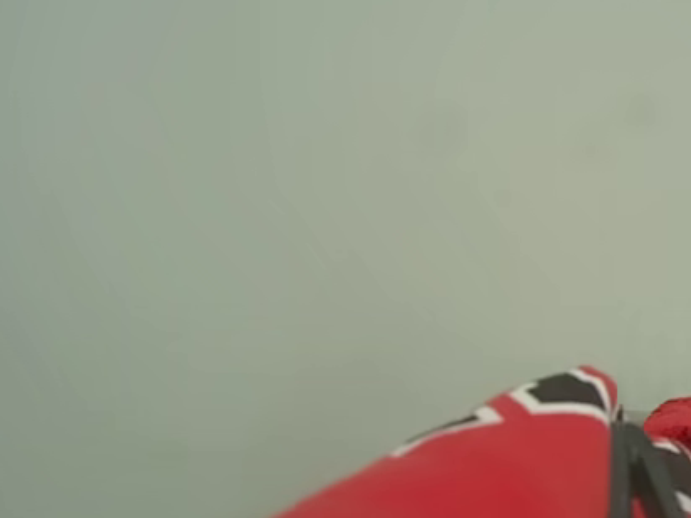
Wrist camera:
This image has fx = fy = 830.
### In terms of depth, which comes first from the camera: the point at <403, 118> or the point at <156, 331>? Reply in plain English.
When the point at <403, 118> and the point at <156, 331> are compared by distance to the camera, the closer is the point at <403, 118>.

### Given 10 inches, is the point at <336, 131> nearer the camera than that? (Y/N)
N

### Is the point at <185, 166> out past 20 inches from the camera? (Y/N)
Y

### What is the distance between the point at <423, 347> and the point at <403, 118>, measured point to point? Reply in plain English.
The 3D distance between the point at <423, 347> and the point at <403, 118> comes to 6.8 inches.

